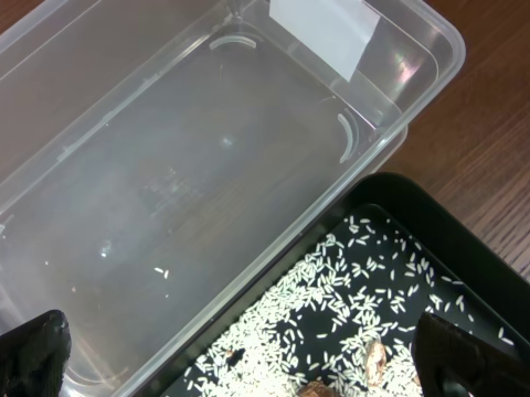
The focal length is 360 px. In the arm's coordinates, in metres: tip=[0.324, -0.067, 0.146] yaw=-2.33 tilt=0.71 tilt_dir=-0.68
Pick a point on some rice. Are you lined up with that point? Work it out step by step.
Rice: at (334, 298)
Where the gripper would land if lowered straight down: (257, 311)
Error right in the picture: about 0.051 m
Error up in the picture: about 0.009 m
Picture right, in the arm's axes = (cos(yaw), sin(yaw)) = (cos(-2.33), sin(-2.33)) = (-0.688, -0.725)
Picture up, in the arm's axes = (-sin(yaw), cos(yaw)) = (0.725, -0.688)
Move = error right * picture right + error up * picture up = 0.051 * (-0.688, -0.725) + 0.009 * (0.725, -0.688) = (-0.029, -0.043) m
Target = tip + move = (0.324, -0.067) + (-0.029, -0.043) = (0.295, -0.110) m
Length of the move = sqrt((-0.029)^2 + (-0.043)^2) = 0.052 m
Lined up (within 0.02 m)? 0.052 >= 0.02, so no
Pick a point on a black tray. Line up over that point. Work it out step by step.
Black tray: at (509, 320)
Where the gripper would land if lowered straight down: (257, 311)
Error right in the picture: about 0.158 m
Error up in the picture: about -0.006 m
Picture right, in the arm's axes = (cos(yaw), sin(yaw)) = (cos(-2.33), sin(-2.33)) = (-0.688, -0.725)
Picture up, in the arm's axes = (-sin(yaw), cos(yaw)) = (0.725, -0.688)
Move = error right * picture right + error up * picture up = 0.158 * (-0.688, -0.725) + (-0.006) * (0.725, -0.688) = (-0.113, -0.110) m
Target = tip + move = (0.324, -0.067) + (-0.113, -0.110) = (0.211, -0.177) m
Length of the move = sqrt((-0.113)^2 + (-0.110)^2) = 0.158 m
Lined up before the move (within 0.02 m)? 0.158 >= 0.02, so no
